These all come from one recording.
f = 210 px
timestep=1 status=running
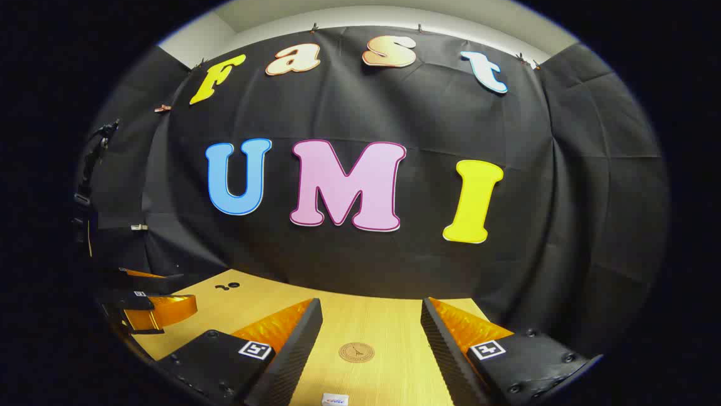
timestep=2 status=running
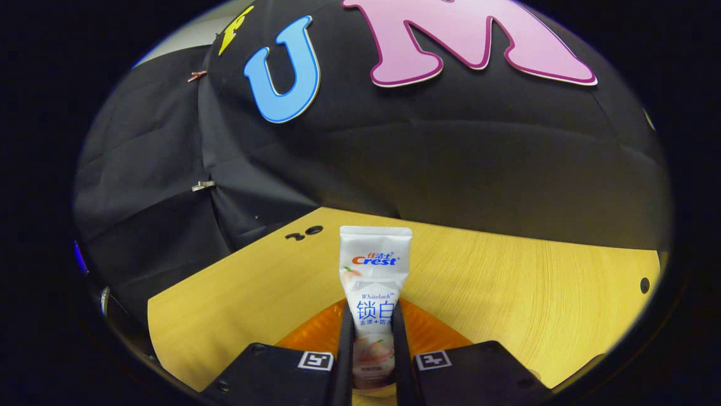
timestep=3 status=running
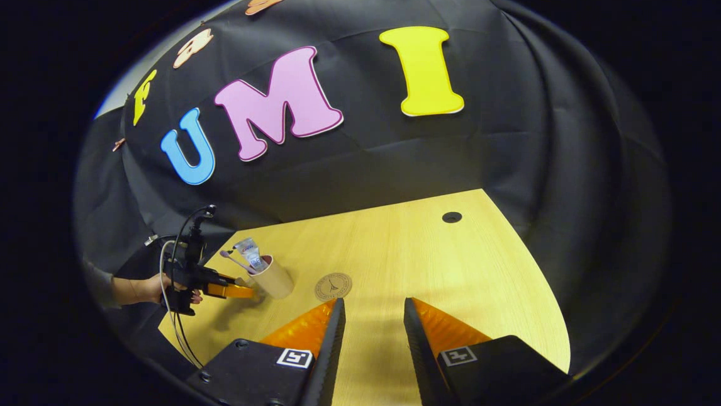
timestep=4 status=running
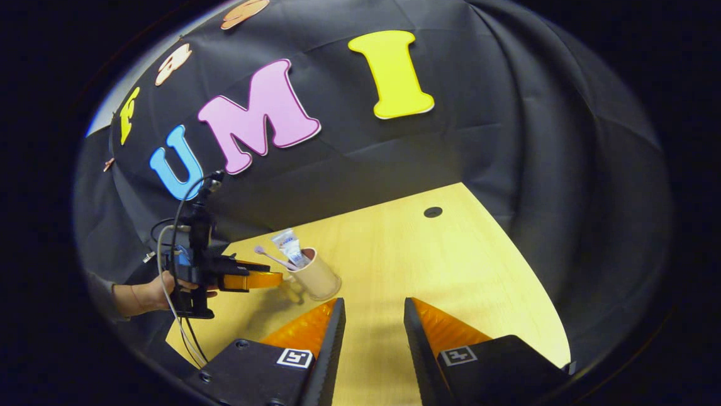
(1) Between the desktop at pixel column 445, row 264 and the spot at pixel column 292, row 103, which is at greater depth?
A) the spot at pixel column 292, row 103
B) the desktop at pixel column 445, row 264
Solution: A)
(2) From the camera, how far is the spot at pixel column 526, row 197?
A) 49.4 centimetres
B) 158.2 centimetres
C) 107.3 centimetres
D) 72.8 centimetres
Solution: A)
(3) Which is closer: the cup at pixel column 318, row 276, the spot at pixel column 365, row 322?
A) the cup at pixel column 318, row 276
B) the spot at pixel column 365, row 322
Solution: B)
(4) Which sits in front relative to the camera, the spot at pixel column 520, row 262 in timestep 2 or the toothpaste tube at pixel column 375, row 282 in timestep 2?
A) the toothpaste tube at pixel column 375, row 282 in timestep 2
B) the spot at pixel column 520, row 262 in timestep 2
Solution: A)
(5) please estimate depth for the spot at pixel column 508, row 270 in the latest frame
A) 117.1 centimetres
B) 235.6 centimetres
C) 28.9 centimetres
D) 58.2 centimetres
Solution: C)
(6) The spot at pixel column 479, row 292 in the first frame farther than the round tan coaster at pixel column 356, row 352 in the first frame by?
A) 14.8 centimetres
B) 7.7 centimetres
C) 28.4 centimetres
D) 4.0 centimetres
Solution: C)
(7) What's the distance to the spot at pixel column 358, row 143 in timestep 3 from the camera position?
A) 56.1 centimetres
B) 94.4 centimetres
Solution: A)
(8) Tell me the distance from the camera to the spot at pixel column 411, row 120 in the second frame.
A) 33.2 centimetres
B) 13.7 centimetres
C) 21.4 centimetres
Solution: A)
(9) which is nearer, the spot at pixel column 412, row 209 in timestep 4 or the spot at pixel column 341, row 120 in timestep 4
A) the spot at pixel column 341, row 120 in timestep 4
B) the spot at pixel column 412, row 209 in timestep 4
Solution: A)
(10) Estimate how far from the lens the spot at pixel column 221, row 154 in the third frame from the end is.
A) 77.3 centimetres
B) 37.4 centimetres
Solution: A)
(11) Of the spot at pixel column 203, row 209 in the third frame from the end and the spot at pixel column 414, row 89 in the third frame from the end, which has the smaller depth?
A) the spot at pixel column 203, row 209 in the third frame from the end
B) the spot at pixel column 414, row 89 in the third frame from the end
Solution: B)
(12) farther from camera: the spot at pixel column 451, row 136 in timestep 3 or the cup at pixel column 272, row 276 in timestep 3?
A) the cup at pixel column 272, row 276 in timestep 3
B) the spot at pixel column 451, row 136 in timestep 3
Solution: B)
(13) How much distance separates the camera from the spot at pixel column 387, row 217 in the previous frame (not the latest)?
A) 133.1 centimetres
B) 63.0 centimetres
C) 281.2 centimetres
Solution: B)
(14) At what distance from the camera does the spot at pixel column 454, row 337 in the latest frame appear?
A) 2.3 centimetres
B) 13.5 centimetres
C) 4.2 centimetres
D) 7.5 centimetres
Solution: D)
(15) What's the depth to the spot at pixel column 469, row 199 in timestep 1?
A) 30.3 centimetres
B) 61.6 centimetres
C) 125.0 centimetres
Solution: B)
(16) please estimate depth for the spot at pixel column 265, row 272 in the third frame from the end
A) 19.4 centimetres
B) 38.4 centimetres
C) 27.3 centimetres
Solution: B)
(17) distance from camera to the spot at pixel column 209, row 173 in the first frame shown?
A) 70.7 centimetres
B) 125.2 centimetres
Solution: A)
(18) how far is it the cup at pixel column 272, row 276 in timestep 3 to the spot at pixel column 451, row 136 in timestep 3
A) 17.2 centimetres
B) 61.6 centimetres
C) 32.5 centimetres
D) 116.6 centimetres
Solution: B)
